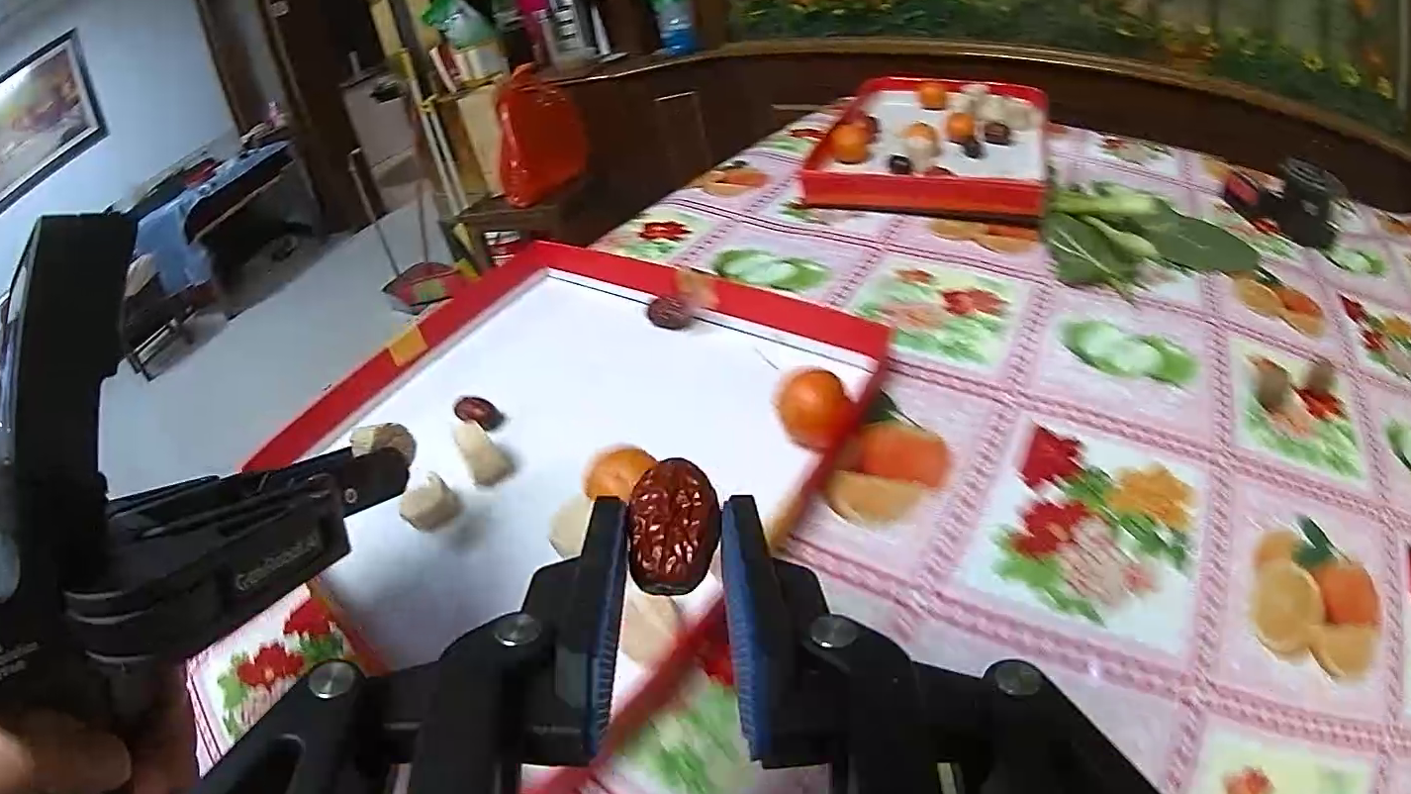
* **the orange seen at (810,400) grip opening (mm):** 30
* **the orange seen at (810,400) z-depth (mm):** 255
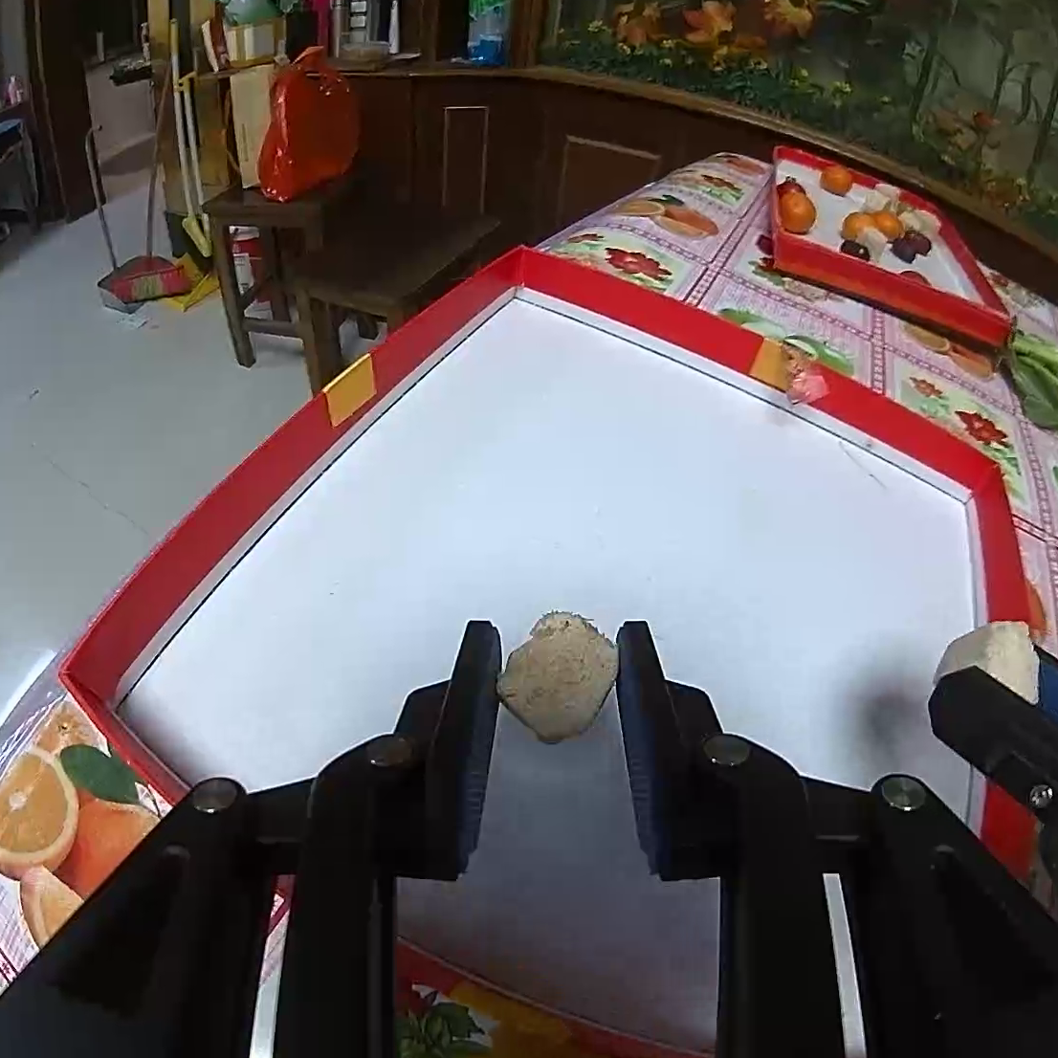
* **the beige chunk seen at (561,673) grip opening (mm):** 20
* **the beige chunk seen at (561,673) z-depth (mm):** 111
